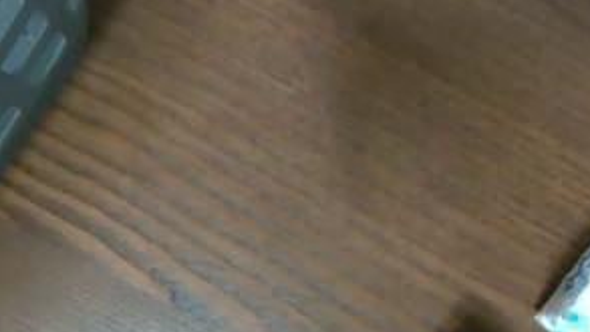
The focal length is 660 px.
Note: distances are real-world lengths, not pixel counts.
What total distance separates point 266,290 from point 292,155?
6.0 centimetres

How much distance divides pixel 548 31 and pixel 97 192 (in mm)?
212

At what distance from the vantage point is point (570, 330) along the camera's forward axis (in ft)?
0.825

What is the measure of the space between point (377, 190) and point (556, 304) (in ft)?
0.294

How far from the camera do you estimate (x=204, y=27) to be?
0.298m

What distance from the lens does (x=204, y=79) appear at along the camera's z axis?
0.295m

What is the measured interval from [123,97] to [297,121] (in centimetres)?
7.7

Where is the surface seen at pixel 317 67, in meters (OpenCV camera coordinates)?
(0.010, -0.043, 0.294)

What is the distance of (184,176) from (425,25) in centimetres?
12.6

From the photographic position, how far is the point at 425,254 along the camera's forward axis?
283mm

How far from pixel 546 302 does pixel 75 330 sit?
0.678ft

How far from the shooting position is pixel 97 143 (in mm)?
292

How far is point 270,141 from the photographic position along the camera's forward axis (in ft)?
0.954

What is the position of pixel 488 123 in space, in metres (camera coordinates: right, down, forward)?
(0.086, -0.018, 0.289)

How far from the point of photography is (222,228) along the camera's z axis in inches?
11.28

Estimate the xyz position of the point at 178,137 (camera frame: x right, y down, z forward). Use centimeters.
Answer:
(-5.1, -1.2, 29.2)

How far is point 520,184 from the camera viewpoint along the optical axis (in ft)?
0.937

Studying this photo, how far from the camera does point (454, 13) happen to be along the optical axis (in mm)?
296
